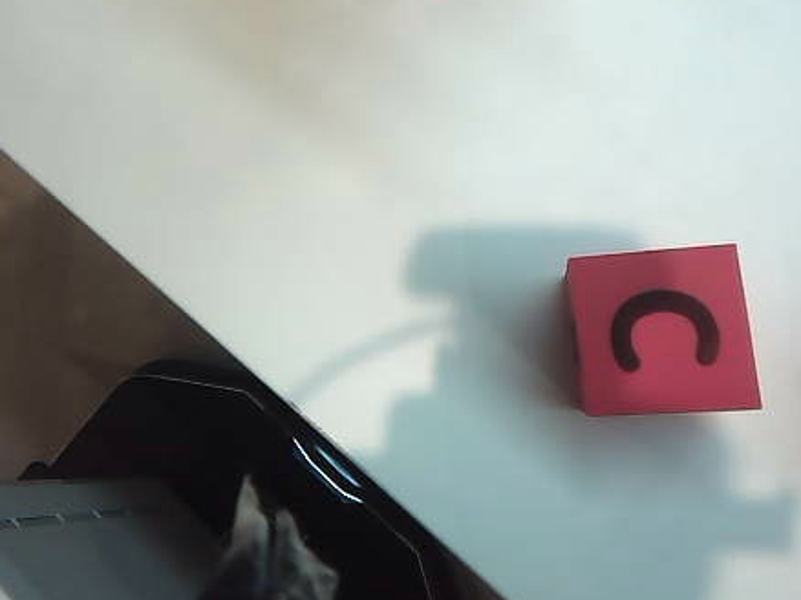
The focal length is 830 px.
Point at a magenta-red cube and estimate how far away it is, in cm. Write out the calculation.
Pixel: (659, 315)
Edge pixels: (655, 252), (669, 410)
Size in the image = √((669 − 655)² + (410 − 252)²) = 159 px
True size ≈ 4.9 cm
Depth = focal length × true size ÷ size in the image = 830 × 4.9 ÷ 159 = 25.6 cm
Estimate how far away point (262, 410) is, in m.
0.97
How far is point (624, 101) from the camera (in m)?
0.33
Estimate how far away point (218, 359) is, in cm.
110.8
